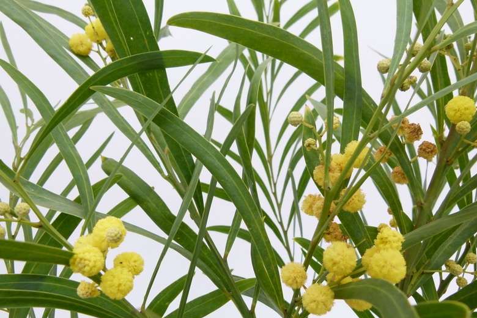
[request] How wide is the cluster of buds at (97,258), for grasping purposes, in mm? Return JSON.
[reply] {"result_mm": 19}
